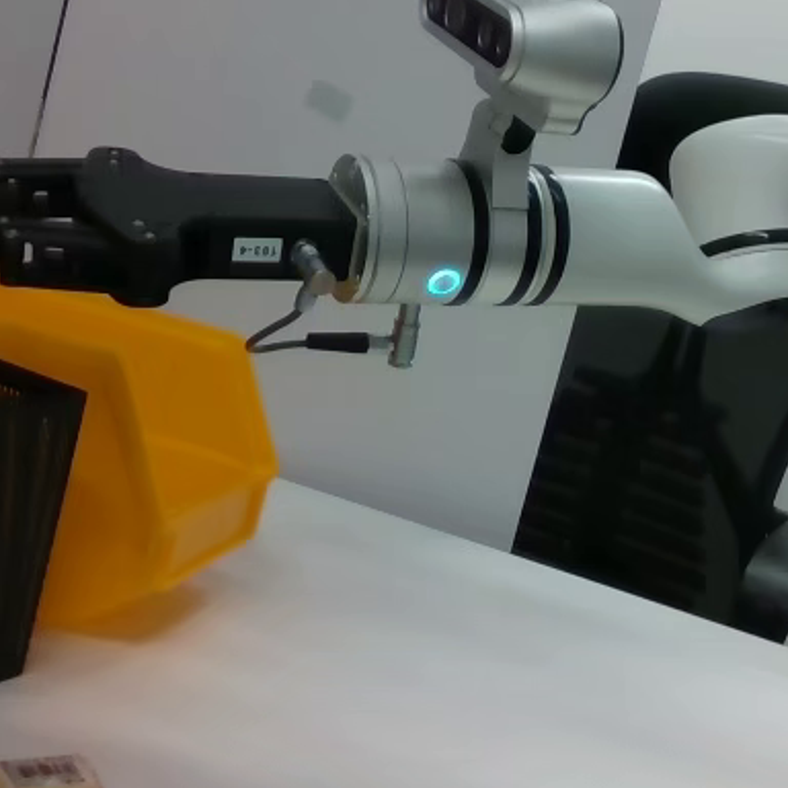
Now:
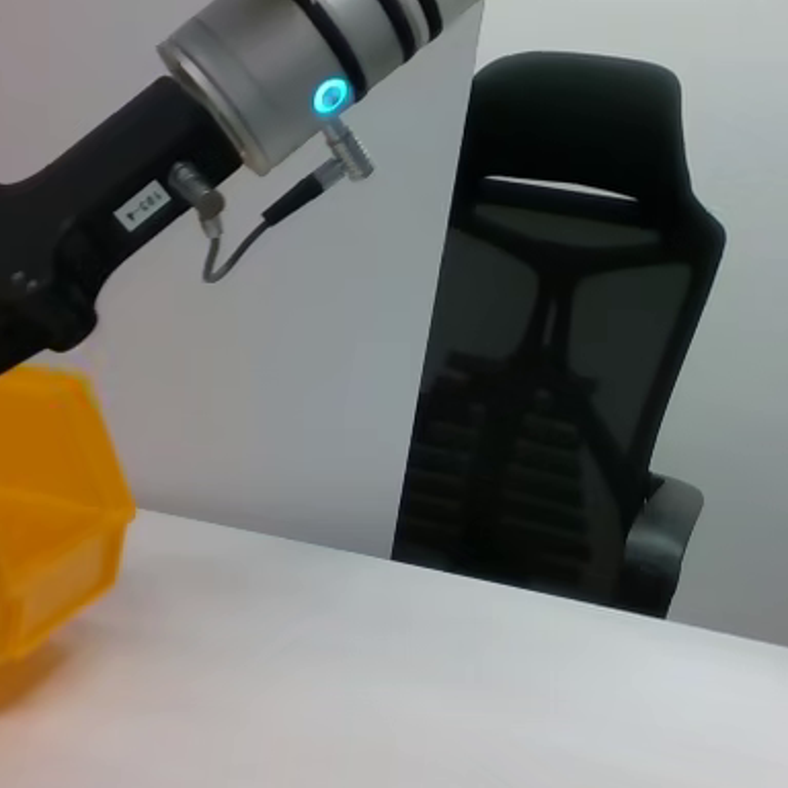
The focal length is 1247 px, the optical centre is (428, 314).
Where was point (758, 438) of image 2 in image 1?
out of view
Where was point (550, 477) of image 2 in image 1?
[671, 500]
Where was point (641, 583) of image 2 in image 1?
[757, 614]
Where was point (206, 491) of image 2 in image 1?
[338, 467]
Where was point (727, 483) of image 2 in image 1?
out of view
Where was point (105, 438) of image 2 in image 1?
[257, 397]
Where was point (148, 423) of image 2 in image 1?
[290, 395]
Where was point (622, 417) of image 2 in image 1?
[751, 448]
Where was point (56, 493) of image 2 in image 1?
[206, 445]
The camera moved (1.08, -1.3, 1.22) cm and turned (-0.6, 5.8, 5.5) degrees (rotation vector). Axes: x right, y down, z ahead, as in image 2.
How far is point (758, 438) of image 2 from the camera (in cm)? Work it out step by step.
In image 1: out of view, so can't triangulate
Estimated depth ≈ 250.1 cm
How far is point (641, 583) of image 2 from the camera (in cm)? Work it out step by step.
In image 1: (757, 614)
Lens distortion: small
Without the rotation = (757, 614) rotated by (0.6, -5.8, -5.5) degrees = (650, 568)
Parallax in y = 568 - 583 = -15 px
Pixels from centre = 568 - 314 = 254 px
Depth = (focal length · move down - pixels from centre · move ahead) / parallax = (1247 · (-1.3) - 254 · 1.22) / (-15) = (-1621.1 - 309.88) / (-15) = -1930.98 / (-15) = 128.7 cm
